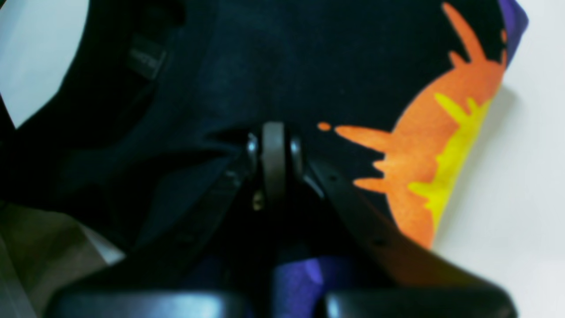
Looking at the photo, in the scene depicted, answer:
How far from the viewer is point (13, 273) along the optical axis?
1.13 meters

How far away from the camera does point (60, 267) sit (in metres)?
1.09
